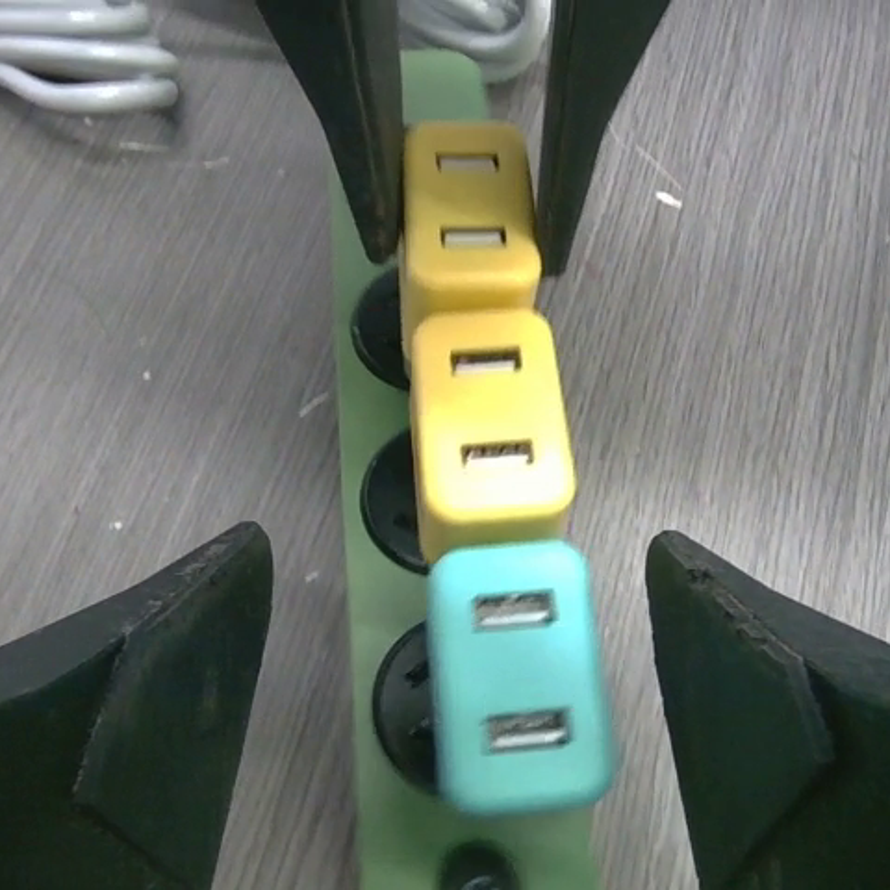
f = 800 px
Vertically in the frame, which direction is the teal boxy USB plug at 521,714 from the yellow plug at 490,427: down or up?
down

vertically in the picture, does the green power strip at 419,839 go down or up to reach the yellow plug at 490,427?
up

